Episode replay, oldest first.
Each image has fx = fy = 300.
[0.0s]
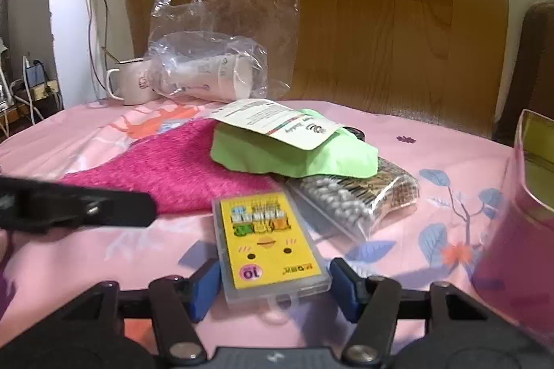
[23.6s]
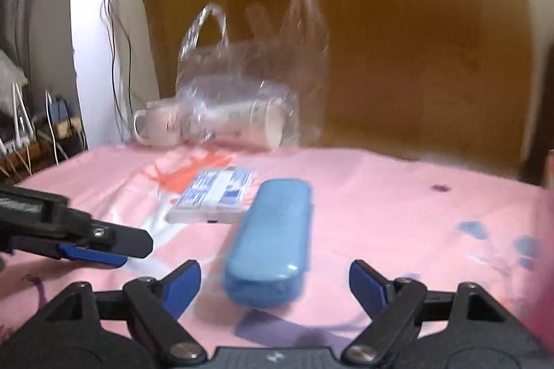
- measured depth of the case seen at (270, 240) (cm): 19.5
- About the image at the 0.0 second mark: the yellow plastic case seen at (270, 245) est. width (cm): 4.9
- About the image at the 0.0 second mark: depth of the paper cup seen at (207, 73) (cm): 44.6
